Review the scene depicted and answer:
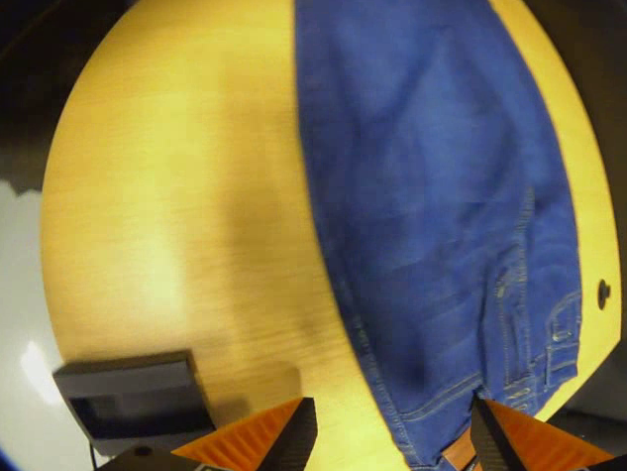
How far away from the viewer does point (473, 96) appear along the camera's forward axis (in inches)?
9.22

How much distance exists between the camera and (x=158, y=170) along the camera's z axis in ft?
0.489

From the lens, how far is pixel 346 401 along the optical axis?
0.160 meters

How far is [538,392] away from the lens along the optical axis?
218 mm

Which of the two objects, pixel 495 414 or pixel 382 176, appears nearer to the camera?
pixel 495 414

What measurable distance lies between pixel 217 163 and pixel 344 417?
176 millimetres

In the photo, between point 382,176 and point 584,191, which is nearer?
point 382,176

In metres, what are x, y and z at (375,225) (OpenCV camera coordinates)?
(0.035, -0.007, 0.178)

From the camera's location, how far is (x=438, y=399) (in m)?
0.168

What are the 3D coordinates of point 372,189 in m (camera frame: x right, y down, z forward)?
(0.034, -0.031, 0.182)

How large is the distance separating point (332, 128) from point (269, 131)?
0.037 metres

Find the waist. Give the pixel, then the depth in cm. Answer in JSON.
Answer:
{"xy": [452, 457], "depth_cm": 15.5}

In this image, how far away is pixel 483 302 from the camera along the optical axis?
0.199 metres

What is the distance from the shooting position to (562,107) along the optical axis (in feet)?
1.224

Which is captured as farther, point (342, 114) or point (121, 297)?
point (342, 114)

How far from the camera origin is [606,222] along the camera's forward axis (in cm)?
37.5

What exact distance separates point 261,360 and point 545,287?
0.278 m

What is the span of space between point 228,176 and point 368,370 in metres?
0.144
